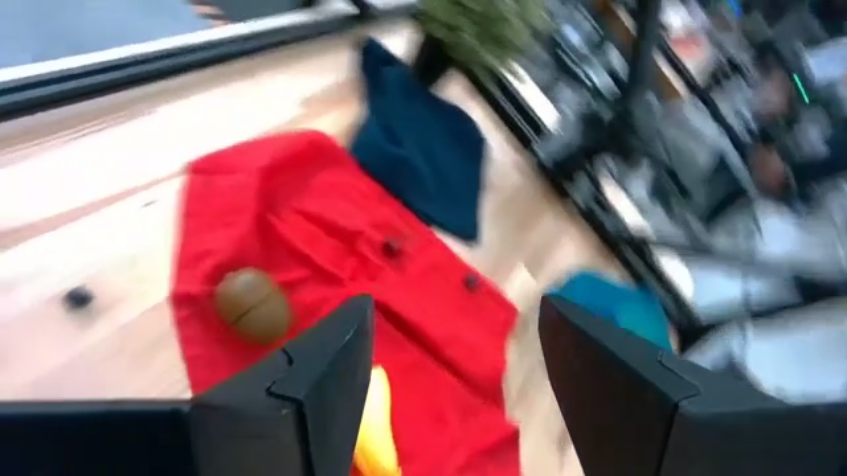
Prompt: How long is the smooth brown egg-shaped toy fruit located at x=252, y=302 in actual size?
Response: 6.6 cm

Prompt: What's the spatial distance between the red cloth located at x=289, y=213 and the smooth brown egg-shaped toy fruit located at x=252, y=302?
Response: 12.4 cm

Prompt: What would you say the width of the smooth brown egg-shaped toy fruit located at x=252, y=302 is?
Response: 4.6 cm

Prompt: Seen from the camera, which is farther off, the smooth brown egg-shaped toy fruit located at x=252, y=302 or the red cloth located at x=289, y=213?
Response: the red cloth

